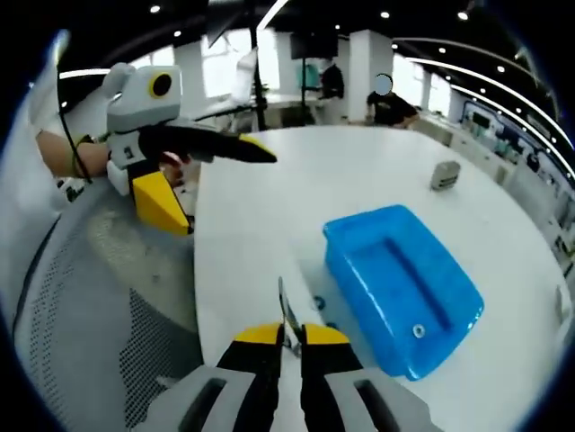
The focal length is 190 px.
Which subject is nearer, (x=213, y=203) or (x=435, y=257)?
(x=435, y=257)

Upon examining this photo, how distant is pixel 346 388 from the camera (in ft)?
0.14

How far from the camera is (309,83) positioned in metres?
1.40

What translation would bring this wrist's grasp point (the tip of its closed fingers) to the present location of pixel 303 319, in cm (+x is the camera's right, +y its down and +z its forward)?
(0.9, 2.3, 4.4)

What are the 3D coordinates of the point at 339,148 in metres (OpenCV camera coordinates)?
(0.142, -0.237, 0.499)

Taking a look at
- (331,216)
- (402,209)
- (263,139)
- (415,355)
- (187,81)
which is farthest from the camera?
(187,81)

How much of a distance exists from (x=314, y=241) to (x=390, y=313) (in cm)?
12.9

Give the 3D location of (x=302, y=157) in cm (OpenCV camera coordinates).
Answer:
(3.1, -18.1, 44.4)

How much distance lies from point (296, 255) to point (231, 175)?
0.25 metres

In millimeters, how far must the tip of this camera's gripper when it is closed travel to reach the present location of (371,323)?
68

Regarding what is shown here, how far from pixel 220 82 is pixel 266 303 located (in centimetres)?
409.5

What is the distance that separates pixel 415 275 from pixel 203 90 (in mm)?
4186

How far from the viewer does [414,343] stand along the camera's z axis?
0.14 metres

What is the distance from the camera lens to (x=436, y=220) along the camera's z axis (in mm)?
272

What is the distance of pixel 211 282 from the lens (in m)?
0.20

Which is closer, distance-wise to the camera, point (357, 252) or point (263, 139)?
point (357, 252)

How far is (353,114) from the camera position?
3327 mm

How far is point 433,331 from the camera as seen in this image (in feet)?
0.46

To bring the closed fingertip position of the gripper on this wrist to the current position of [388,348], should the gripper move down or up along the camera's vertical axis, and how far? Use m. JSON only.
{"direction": "down", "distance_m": 0.030}

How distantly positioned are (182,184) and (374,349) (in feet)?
3.08

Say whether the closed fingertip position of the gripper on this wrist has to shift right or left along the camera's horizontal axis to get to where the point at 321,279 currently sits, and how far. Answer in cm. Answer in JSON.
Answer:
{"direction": "right", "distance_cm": 3.0}

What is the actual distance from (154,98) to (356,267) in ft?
0.89

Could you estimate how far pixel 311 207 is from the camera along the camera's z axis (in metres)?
0.29

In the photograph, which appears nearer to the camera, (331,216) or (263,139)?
(331,216)

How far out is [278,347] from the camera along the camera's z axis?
0.07m

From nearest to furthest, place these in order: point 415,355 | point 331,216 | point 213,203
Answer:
point 415,355 < point 331,216 < point 213,203

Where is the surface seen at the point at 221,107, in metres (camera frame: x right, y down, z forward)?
(-0.299, -0.537, 0.666)
